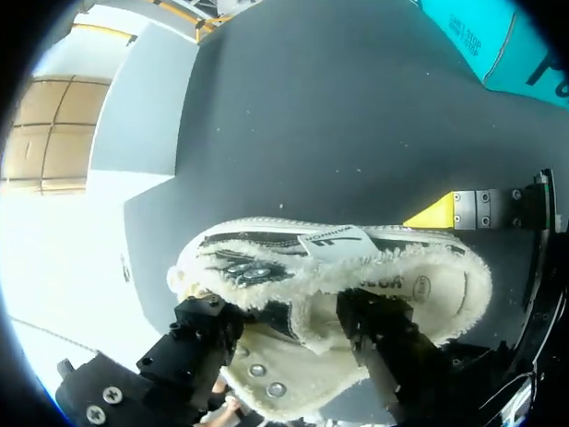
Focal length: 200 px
Is the gap between the camera and the metal eyelets @ column 259, row 369 smaller than 4 cm?
Answer:
no
How far is it from pixel column 183, row 152 over to pixel column 248, row 172? Tell me briefly.
Answer:
roughly 14.0 cm
Report the depth value at pixel column 163, row 167. Tell me briefly.
Answer:
The camera is 24.4 cm from pixel column 163, row 167.
Who's closer to the camera, pixel column 136, row 239 or pixel column 248, row 172? Tell me briefly.
Answer:
Pixel column 248, row 172 is in front.
